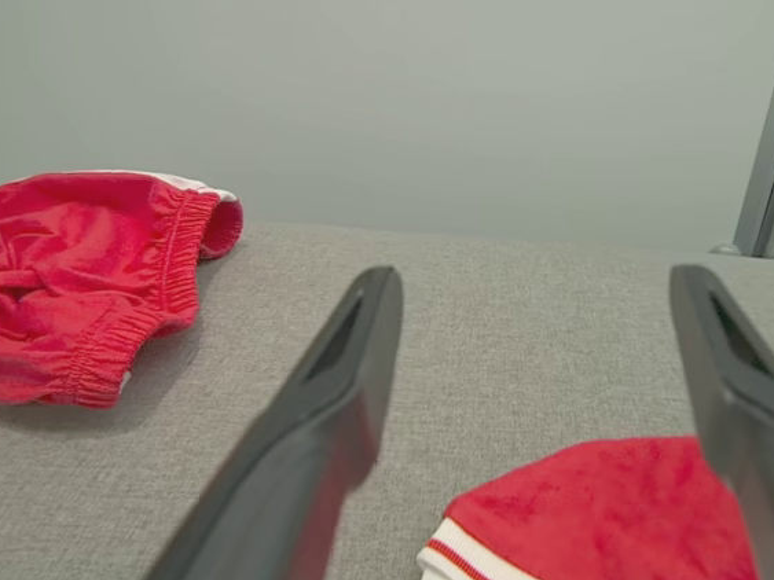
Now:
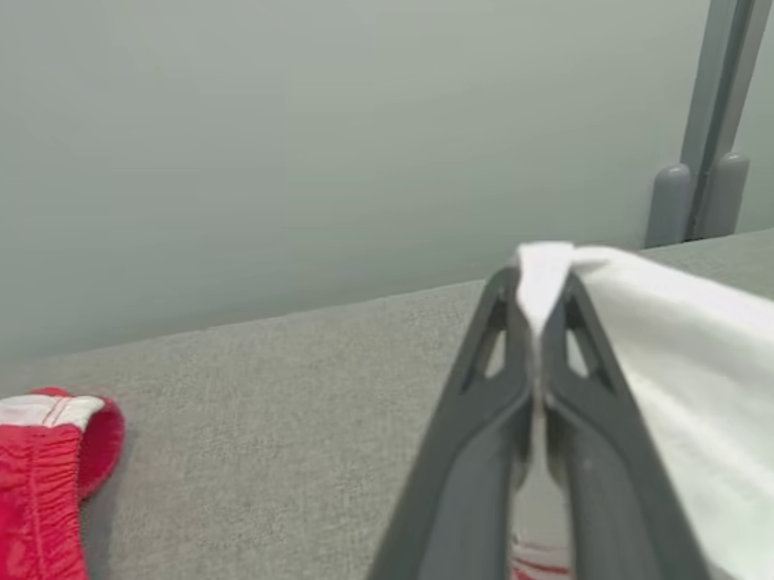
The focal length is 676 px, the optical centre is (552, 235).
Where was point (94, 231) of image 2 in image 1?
[242, 186]
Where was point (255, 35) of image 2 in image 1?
[405, 54]
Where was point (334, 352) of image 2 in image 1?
[401, 237]
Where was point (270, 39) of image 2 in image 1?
[415, 60]
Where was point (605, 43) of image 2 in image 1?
[676, 118]
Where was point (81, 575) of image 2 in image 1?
[191, 266]
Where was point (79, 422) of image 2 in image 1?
[218, 196]
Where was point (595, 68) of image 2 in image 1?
[665, 138]
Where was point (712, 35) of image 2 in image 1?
[771, 131]
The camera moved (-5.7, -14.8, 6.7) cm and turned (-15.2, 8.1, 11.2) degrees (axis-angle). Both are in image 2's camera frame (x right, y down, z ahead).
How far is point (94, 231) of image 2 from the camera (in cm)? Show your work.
Same point in image 1: (242, 186)
Lens distortion: too large to triangulate
Depth: about 54.2 cm
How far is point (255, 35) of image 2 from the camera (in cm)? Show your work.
Same point in image 1: (405, 54)
Lens distortion: small
With the camera's turn undone = (405, 54) rotated by (15.2, -8.1, -11.2) degrees = (220, -123)
Disparity in y = -123 - 35 = -158 px
Pixels from centre = -123 - 235 = -358 px
Depth = (focal length * move down - pixels from centre * move ahead) / disparity = (676 * (-14.8) - (-358) * 6.7) / (-158) = (-10004.8 - (-2398.6)) / (-158) = -7606.2 / (-158) = 48.1 cm
